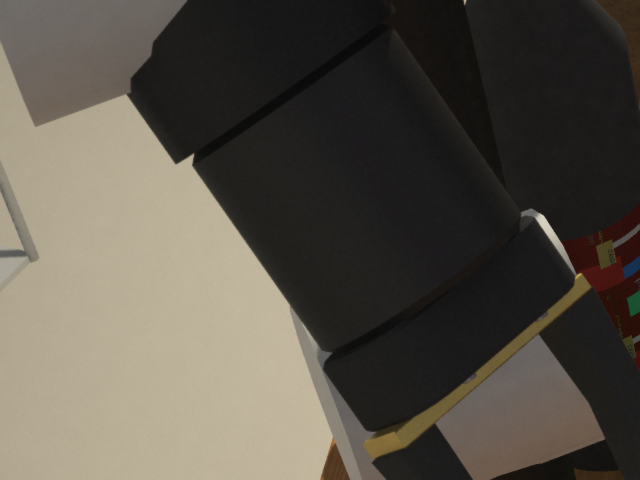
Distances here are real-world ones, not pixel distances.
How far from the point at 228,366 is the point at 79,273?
0.899ft

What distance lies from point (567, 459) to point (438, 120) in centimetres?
39.7

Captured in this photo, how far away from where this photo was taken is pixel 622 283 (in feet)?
3.76

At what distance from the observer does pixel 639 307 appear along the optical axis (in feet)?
3.81

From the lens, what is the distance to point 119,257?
8.742ft

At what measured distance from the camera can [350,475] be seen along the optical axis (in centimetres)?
106.1

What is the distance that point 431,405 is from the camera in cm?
69.3

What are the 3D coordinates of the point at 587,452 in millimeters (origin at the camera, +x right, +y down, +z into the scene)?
(137, 109, 1212)

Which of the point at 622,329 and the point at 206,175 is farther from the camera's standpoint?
the point at 622,329

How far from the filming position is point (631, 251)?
1140 millimetres

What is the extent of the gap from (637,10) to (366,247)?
0.55 meters

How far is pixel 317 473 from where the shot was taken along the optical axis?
2312 mm

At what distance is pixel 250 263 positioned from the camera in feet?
8.53

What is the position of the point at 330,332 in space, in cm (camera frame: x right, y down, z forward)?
(0.3, 2.8, 70.4)

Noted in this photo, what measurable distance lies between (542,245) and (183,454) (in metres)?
1.69

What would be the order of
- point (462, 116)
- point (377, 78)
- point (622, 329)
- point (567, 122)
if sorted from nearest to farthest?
point (377, 78) < point (462, 116) < point (567, 122) < point (622, 329)

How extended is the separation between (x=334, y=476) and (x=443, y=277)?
588 mm

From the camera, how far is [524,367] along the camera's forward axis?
3.240 feet

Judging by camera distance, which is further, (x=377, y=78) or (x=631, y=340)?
(x=631, y=340)

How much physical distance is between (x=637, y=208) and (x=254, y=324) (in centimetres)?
140.4

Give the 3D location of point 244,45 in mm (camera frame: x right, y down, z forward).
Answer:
(-22, -56, 677)

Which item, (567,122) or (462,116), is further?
(567,122)

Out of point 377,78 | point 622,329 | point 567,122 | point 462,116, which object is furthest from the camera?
point 622,329
